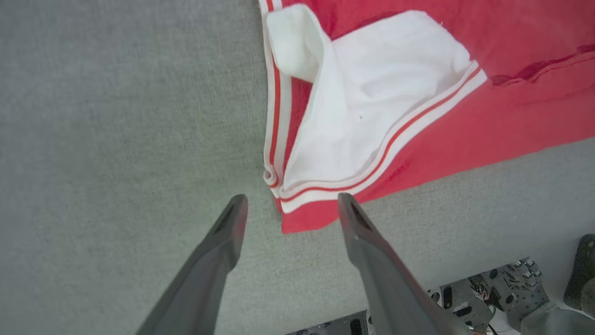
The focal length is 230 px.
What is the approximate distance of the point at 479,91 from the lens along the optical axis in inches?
7.02

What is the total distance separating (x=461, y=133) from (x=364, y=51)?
4.27 inches

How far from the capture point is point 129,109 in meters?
0.146

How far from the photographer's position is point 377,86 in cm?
16.0

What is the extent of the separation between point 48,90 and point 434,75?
0.873 feet

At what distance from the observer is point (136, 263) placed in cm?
16.1

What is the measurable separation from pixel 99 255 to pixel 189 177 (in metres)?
0.086

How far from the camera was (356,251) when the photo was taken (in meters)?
0.078

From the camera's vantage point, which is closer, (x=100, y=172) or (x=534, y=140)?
(x=100, y=172)

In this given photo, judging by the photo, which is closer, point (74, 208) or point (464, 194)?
point (74, 208)

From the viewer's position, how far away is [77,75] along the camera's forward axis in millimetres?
140

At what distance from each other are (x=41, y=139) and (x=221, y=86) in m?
0.122

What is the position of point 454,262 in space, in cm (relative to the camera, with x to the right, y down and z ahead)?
(15.5, 9.9, 21.8)

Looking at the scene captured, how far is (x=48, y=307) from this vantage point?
0.153 metres

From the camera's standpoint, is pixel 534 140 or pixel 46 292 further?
pixel 534 140

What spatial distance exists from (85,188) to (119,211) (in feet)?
0.085

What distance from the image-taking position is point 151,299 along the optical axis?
168 millimetres

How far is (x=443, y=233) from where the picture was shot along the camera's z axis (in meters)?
0.205

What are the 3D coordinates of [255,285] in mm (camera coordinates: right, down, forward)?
(-33, 100, 181)

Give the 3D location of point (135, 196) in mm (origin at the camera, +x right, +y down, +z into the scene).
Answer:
(-109, 24, 152)

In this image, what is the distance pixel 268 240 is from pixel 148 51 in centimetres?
15.4
